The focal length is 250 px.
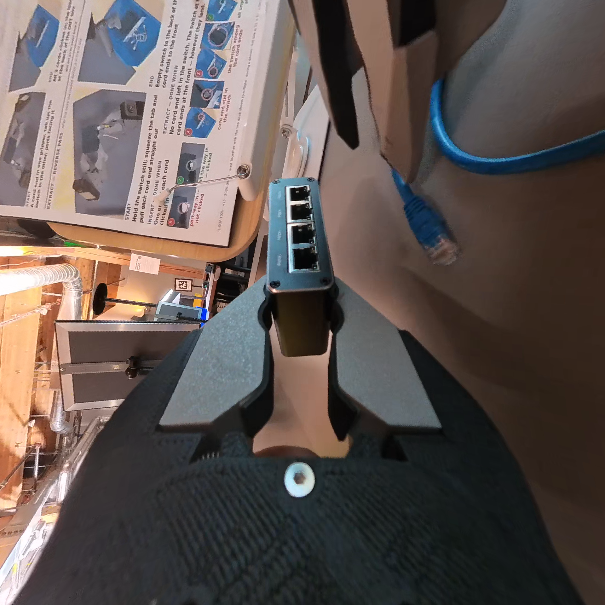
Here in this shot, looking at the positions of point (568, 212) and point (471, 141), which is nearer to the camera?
point (568, 212)

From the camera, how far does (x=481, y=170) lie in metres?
0.12

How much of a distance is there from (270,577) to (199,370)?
5.2cm

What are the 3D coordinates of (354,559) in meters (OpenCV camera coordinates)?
(0.008, 0.041, 0.041)

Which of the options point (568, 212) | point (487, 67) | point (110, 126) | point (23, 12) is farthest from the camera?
point (23, 12)

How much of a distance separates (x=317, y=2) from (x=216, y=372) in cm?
16.5

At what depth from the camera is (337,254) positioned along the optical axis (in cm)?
23.5

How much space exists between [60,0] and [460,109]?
0.43 m

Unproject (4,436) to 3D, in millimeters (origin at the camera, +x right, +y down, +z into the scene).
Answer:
(-4900, 2208, 4179)

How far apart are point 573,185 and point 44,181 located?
40.9 centimetres

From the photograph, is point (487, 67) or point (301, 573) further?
point (487, 67)

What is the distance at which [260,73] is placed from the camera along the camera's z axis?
0.706 feet

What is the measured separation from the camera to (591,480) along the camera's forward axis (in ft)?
0.25

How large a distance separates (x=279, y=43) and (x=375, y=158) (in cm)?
13.9

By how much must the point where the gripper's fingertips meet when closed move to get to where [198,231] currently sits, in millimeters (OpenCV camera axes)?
(-96, -51, 82)

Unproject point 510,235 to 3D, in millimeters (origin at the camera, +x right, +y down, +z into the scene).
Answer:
(87, -28, 106)

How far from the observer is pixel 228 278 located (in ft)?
6.26

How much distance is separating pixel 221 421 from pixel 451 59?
157 millimetres

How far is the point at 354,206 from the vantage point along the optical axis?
221 millimetres

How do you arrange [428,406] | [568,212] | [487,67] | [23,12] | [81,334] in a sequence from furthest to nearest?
[81,334]
[23,12]
[487,67]
[568,212]
[428,406]

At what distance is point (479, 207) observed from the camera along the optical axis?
12.0 centimetres

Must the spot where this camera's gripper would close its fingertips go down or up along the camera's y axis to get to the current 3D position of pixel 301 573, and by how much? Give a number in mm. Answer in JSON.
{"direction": "down", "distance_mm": 57}

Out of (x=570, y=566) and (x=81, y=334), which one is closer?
(x=570, y=566)

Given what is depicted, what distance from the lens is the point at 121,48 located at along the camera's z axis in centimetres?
25.5

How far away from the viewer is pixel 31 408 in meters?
4.91

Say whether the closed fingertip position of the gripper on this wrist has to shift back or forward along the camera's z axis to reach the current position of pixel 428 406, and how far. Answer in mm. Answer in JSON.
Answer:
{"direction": "back", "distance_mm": 85}

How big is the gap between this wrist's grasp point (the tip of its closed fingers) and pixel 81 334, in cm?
69.3
